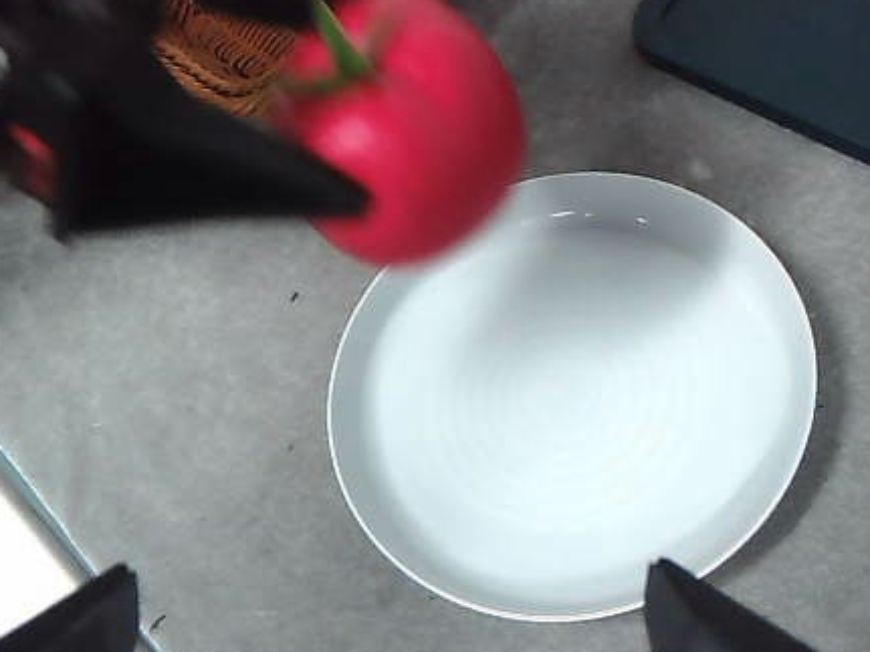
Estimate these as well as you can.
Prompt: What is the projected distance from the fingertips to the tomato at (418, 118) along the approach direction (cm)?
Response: Approx. 12.7 cm.

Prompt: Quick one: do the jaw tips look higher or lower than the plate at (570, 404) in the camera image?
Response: In the camera image, the jaw tips appear lower than the plate at (570, 404).

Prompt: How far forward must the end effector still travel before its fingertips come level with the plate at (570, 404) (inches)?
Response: 8.8 in ahead.

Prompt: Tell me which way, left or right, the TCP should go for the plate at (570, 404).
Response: Right, judging by the image.

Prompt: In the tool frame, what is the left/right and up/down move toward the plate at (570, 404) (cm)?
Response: You'd move 7.0 cm right and 6.9 cm down.

